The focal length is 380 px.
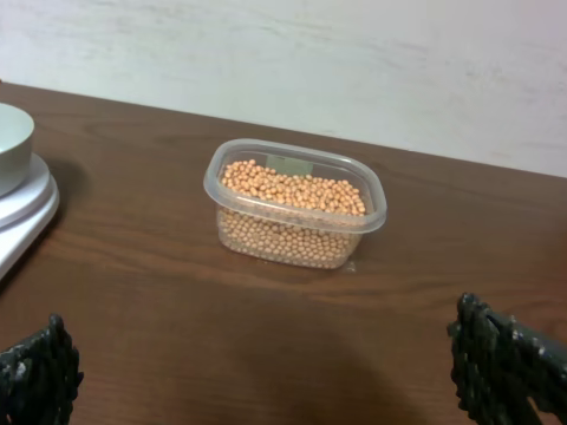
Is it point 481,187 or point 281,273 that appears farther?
point 481,187

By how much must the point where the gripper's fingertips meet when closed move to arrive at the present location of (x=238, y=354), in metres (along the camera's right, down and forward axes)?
(-0.025, 0.068, 0.178)

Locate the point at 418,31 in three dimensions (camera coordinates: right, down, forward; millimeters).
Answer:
(182, -246, 532)

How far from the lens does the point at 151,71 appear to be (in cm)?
55.8

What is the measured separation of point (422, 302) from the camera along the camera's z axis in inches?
14.00

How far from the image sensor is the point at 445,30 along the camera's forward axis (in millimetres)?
531

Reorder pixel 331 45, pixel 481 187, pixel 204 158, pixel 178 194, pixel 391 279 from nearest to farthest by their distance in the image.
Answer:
pixel 391 279 < pixel 178 194 < pixel 204 158 < pixel 331 45 < pixel 481 187

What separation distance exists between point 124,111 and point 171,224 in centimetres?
28.1

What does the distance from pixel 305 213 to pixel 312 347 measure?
0.102 meters

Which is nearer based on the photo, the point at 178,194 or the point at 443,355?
the point at 443,355

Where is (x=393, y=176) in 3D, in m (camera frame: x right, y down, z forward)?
(0.153, -0.050, 0.549)

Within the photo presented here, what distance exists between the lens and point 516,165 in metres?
0.652

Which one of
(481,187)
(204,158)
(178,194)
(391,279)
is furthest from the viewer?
(481,187)

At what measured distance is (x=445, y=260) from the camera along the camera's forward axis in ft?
1.361

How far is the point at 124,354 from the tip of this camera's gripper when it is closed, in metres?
0.198

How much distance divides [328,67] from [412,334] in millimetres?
390

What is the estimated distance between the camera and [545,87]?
57.8cm

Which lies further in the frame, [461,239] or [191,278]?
[461,239]

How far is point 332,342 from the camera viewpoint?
0.982 ft

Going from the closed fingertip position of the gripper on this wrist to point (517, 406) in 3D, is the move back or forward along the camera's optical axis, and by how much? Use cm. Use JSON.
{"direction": "back", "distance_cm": 2.2}

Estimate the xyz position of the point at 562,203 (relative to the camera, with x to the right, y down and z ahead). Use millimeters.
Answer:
(403, -13, 585)

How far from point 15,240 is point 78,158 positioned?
0.565ft

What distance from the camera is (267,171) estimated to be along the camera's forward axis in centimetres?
38.1

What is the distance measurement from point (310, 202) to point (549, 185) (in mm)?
478

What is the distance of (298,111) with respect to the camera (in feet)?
1.953

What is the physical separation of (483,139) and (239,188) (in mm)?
459

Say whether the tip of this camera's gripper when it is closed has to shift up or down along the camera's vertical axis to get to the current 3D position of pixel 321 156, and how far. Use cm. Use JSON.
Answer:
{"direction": "up", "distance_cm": 9.2}
